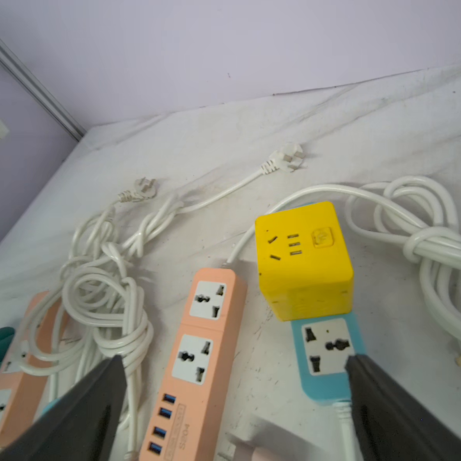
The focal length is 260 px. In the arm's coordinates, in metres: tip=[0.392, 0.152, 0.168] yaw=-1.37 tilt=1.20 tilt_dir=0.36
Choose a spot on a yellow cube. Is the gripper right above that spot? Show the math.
Yellow cube: at (304, 266)
Going straight down, the gripper lands at: (307, 420)
Offset right in the image ≈ 0.026 m
Offset up in the image ≈ 0.067 m
Image right, in the arm's axes = (cos(yaw), sin(yaw)) = (cos(-1.37), sin(-1.37)) = (0.199, -0.980)
Image up, in the arm's axes = (-sin(yaw), cos(yaw)) = (0.980, 0.199)
Move = offset right × image right + offset up × image up = 0.026 × (0.199, -0.980) + 0.067 × (0.980, 0.199) = (0.071, -0.012) m
Target = tip + move = (0.392, 0.152) + (0.071, -0.012) = (0.463, 0.140) m
Length of the move = √(0.071² + (-0.012)²) = 0.072 m
Lined up (within 0.02 m)? 0.072 ≥ 0.02, so no
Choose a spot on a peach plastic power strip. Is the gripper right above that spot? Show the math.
Peach plastic power strip: at (187, 408)
Going straight down, the gripper lands at: (307, 420)
Offset right in the image ≈ -0.090 m
Offset up in the image ≈ 0.007 m
Image right, in the arm's axes = (cos(yaw), sin(yaw)) = (cos(-1.37), sin(-1.37)) = (0.199, -0.980)
Image up, in the arm's axes = (-sin(yaw), cos(yaw)) = (0.980, 0.199)
Move = offset right × image right + offset up × image up = -0.090 × (0.199, -0.980) + 0.007 × (0.980, 0.199) = (-0.011, 0.090) m
Target = tip + move = (0.392, 0.152) + (-0.011, 0.090) = (0.381, 0.242) m
Length of the move = √((-0.011)² + 0.090²) = 0.091 m
Lined up (within 0.02 m)? 0.091 ≥ 0.02, so no
